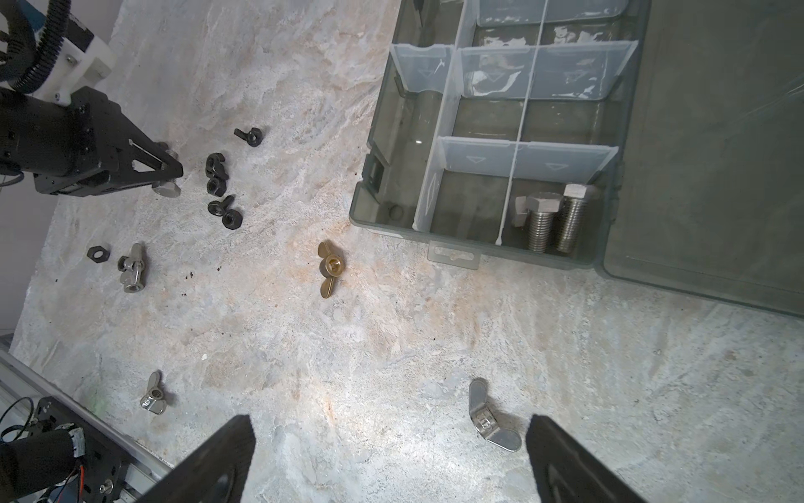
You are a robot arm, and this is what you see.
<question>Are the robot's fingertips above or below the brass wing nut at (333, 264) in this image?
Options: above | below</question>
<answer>below</answer>
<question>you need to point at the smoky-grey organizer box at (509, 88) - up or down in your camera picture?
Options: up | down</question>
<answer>up</answer>
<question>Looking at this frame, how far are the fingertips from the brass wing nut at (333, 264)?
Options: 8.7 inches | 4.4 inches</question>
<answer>8.7 inches</answer>
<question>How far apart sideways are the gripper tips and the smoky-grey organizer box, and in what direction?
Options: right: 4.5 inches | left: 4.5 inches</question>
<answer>right: 4.5 inches</answer>
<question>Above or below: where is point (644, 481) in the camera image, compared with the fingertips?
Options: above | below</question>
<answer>below</answer>
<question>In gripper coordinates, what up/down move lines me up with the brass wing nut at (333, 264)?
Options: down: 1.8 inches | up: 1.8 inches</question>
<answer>down: 1.8 inches</answer>
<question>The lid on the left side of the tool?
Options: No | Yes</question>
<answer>No</answer>
